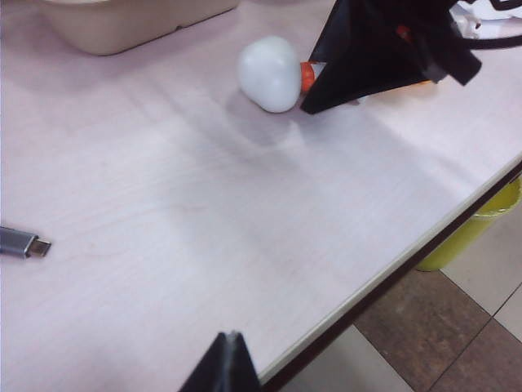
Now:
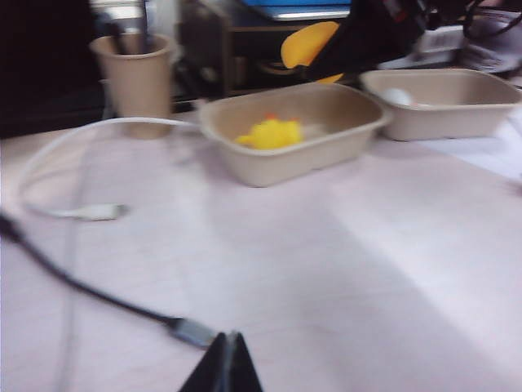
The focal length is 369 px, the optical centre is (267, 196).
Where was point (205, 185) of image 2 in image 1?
[31, 61]
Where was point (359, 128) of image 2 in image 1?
out of view
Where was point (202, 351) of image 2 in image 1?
[29, 259]
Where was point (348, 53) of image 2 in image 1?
out of view
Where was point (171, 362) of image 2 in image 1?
out of view
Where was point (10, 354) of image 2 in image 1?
out of view
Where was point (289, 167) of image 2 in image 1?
[137, 21]
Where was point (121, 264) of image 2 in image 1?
out of view
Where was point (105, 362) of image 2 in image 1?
out of view
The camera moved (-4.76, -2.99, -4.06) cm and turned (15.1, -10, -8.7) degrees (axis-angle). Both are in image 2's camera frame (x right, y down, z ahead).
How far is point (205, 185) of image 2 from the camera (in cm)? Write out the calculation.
Same point in image 1: (31, 61)
Lens distortion: small
With the camera's turn undone = (31, 61) rotated by (-15.1, 10, 8.7) degrees = (137, 146)
Disparity in x = 137 - 205 = -68 px
Pixels from centre = 137 - 267 = -130 px
Depth = (focal length × move right - pixels from centre × move ahead) / disparity = (369 × (-4.76) - (-130) × (-4.06)) / (-68) = (-1756.44 - 527.8) / (-68) = -2284.24 / (-68) = 33.6 cm
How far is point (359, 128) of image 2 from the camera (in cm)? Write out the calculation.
Same point in image 1: out of view, so can't triangulate
Estimated depth ≈ 34.4 cm
